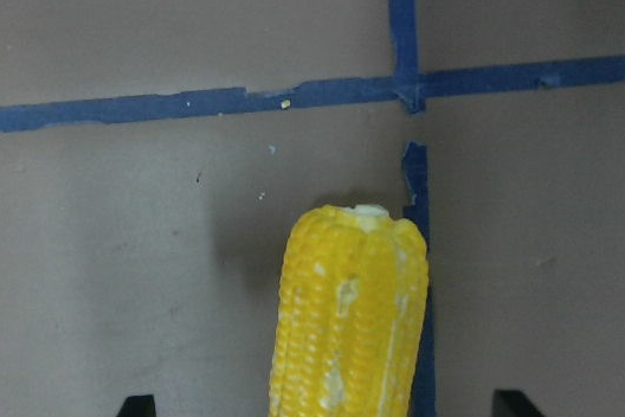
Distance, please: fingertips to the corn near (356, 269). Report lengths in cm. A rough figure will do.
4
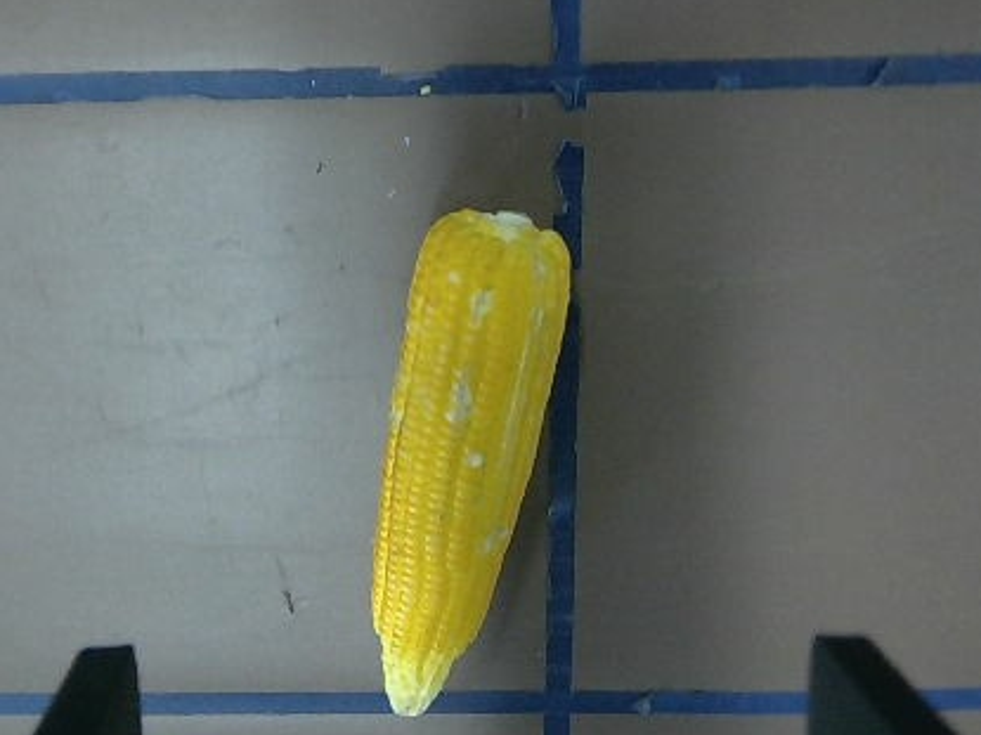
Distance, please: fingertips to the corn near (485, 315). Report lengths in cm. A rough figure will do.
18
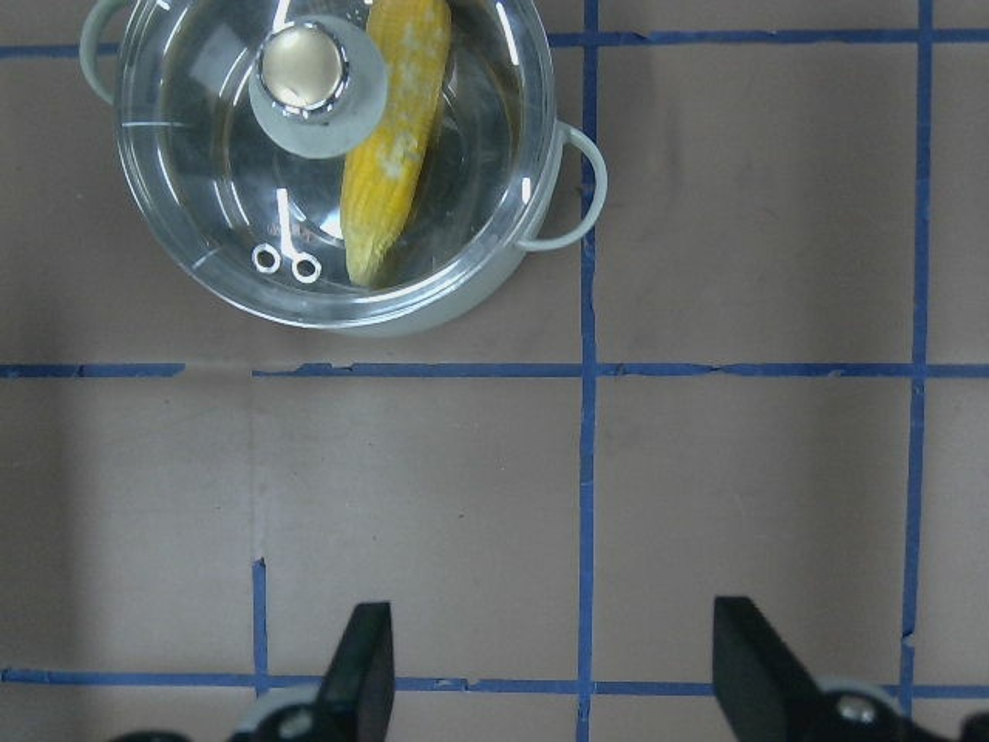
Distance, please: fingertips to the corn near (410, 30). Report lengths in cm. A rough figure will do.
38
